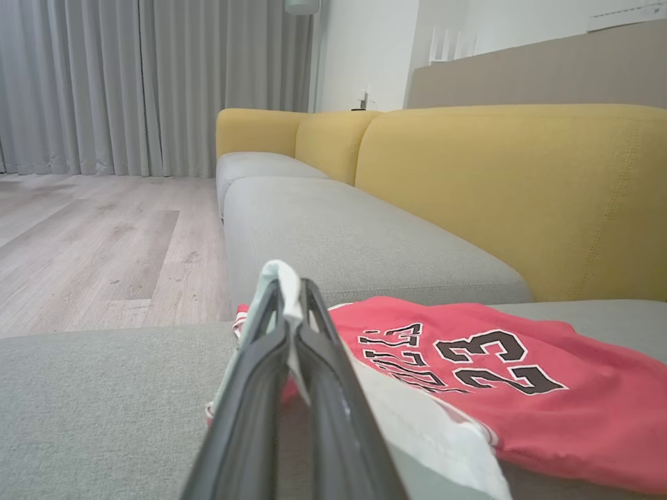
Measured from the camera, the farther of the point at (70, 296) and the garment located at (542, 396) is the point at (70, 296).
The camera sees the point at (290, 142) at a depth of 2640 mm.
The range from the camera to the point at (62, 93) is 2656 mm.
